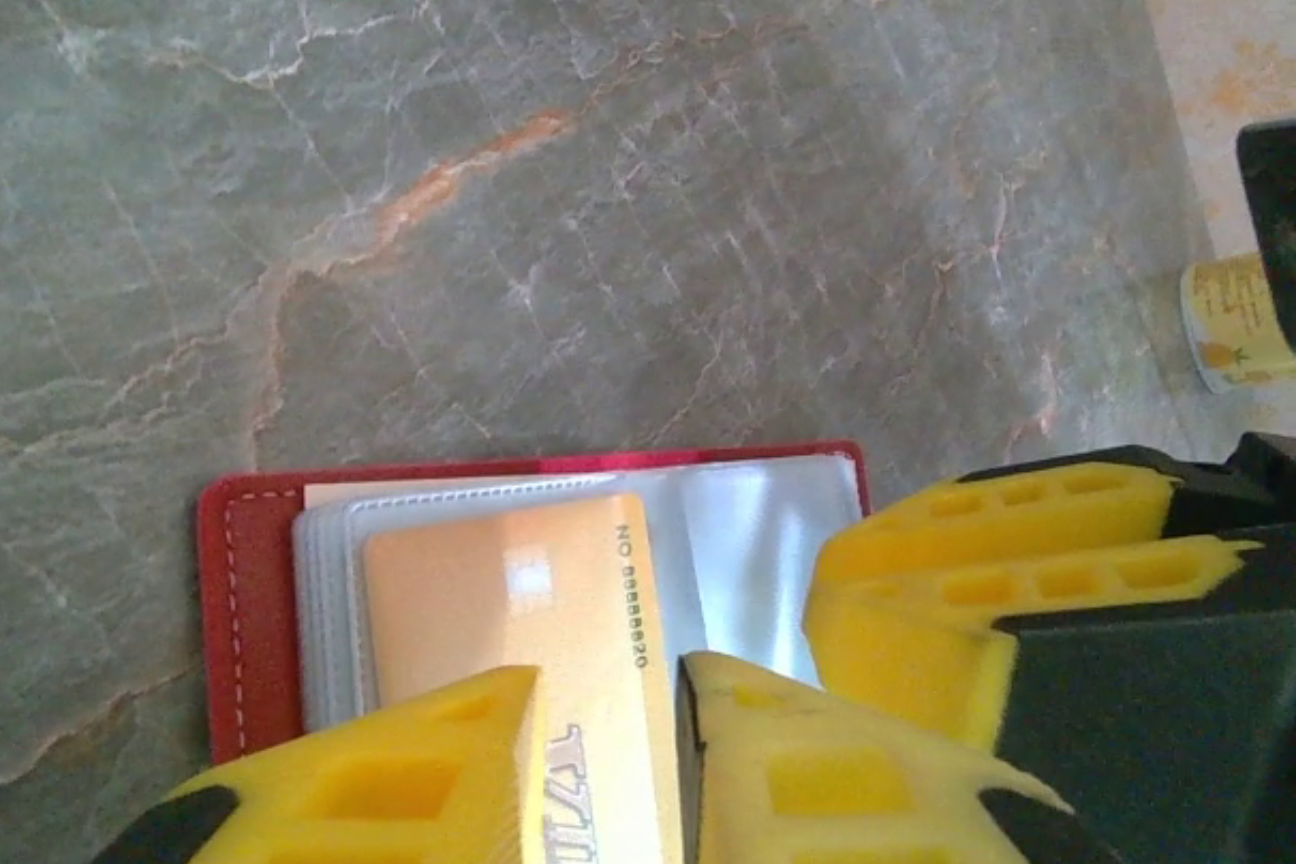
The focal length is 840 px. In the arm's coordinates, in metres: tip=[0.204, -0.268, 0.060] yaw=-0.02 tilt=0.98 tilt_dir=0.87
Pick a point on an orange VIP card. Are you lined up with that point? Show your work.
Orange VIP card: pixel (548, 589)
Spot straight below the gripper: (437, 681)
Gap right in the picture ≈ 0.020 m
Gap up in the picture ≈ 0.013 m
Picture right, in the arm's axes = (cos(yaw), sin(yaw)) = (cos(-0.02), sin(-0.02)) = (1.000, -0.020)
Picture up, in the arm's axes = (-sin(yaw), cos(yaw)) = (0.020, 1.000)
Move = gap right × picture right + gap up × picture up = 0.020 × (1.000, -0.020) + 0.013 × (0.020, 1.000) = (0.020, 0.013) m
Goal = tip + move = (0.204, -0.268) + (0.020, 0.013) = (0.224, -0.255) m
Distance to move = √(0.020² + 0.013²) = 0.024 m
Lined up (within 0.02 m)? 0.024 ≥ 0.02, so no
